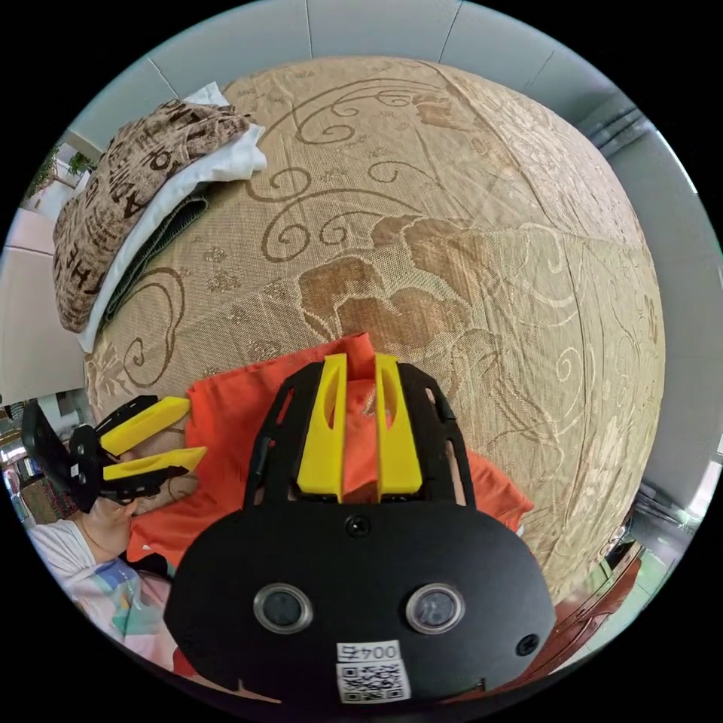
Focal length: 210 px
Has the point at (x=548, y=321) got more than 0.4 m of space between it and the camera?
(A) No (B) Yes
(A)
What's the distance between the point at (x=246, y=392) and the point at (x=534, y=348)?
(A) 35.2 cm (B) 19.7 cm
(A)
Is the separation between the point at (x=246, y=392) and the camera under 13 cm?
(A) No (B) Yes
(A)
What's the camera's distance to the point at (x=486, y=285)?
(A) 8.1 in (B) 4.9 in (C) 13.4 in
(A)
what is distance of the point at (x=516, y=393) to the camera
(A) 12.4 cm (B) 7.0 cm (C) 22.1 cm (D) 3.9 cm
(C)
